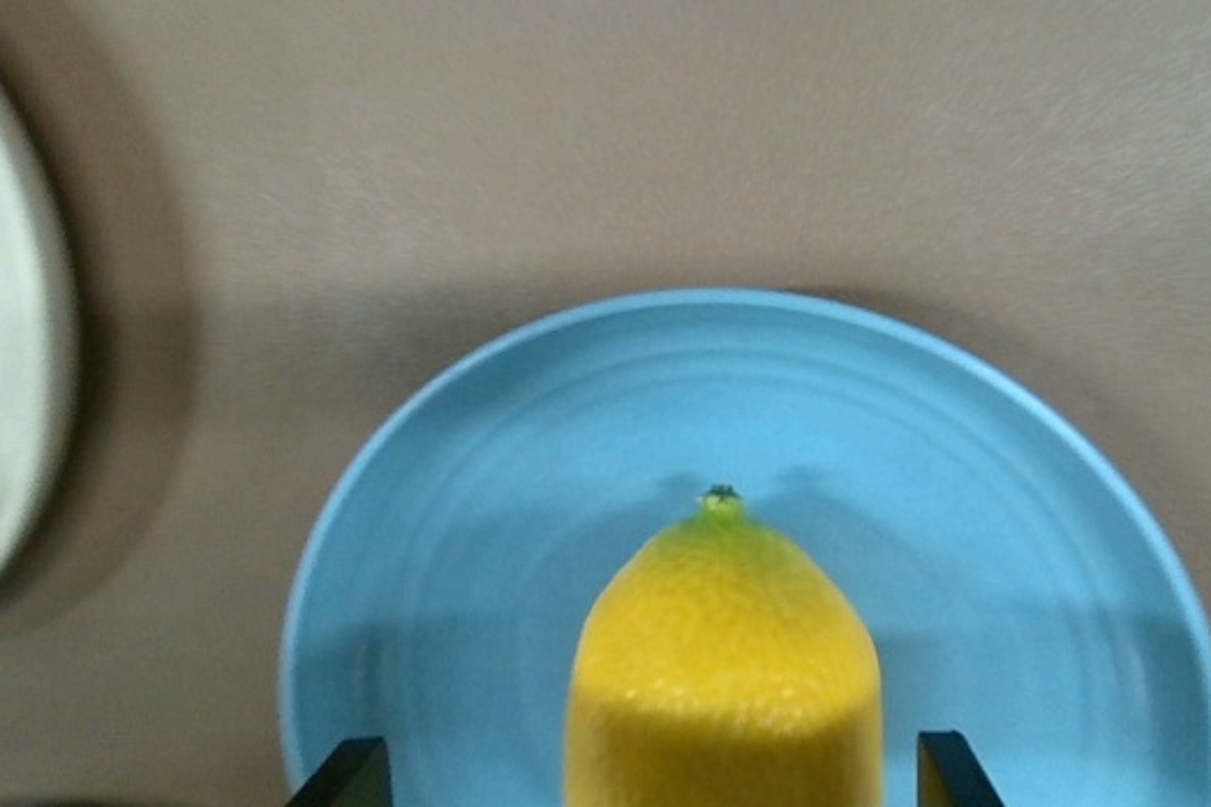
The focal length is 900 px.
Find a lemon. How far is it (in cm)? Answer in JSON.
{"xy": [722, 715], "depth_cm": 14.7}
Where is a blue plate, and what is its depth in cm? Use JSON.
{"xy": [1024, 600], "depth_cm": 18.5}
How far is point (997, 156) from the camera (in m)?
0.181
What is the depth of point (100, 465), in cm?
23.4
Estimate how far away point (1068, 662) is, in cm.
18.4
